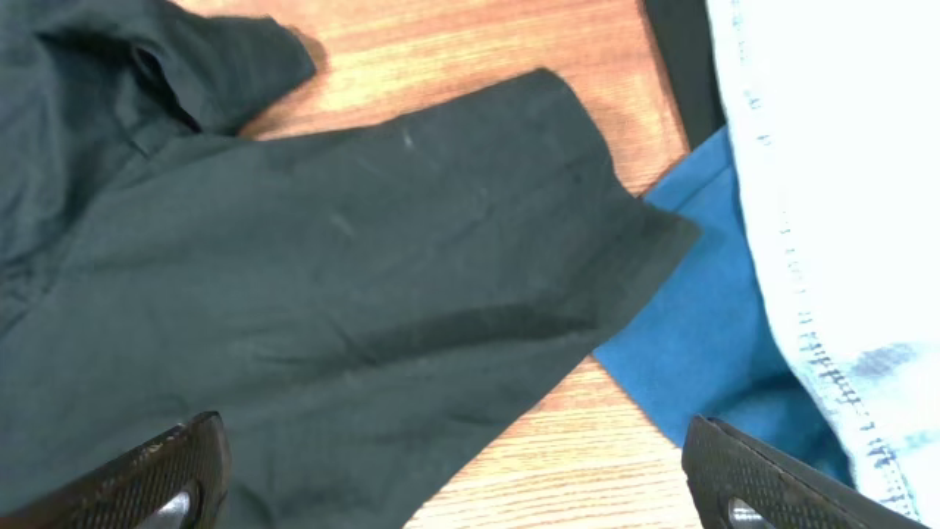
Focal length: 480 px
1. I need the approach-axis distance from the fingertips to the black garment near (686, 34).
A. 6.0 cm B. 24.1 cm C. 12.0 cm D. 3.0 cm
B. 24.1 cm
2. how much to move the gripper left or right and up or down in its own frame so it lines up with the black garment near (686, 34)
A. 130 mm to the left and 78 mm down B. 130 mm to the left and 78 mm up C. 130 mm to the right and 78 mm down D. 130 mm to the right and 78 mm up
D. 130 mm to the right and 78 mm up
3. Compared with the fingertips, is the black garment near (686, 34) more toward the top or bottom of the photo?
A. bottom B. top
B. top
